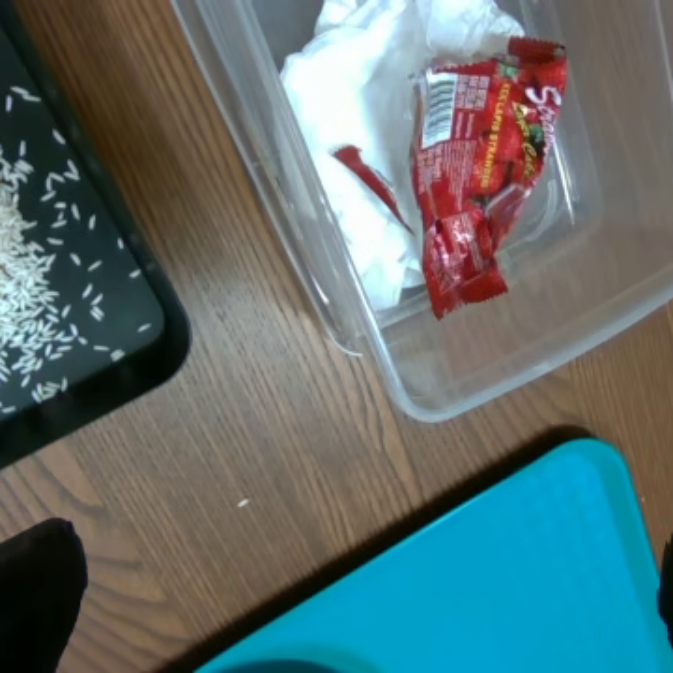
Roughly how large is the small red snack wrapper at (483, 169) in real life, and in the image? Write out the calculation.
Actual size: about 11.2 cm
Opposite edges: (470, 301), (494, 61)
Size in the image = sqrt((494 - 470)^2 + (301 - 61)^2) = 241 px
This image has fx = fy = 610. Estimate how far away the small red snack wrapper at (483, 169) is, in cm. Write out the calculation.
Distance from the camera = focal length * actual size / size in the image = 610 * 11.2 / 241 = 28.3 cm
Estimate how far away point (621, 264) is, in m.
0.331
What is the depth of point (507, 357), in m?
0.285
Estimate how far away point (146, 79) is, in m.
0.277
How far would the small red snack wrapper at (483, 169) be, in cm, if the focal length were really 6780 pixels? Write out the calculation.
Distance from the camera = focal length * actual size / size in the image = 6780 * 11.2 / 241 = 315.1 cm
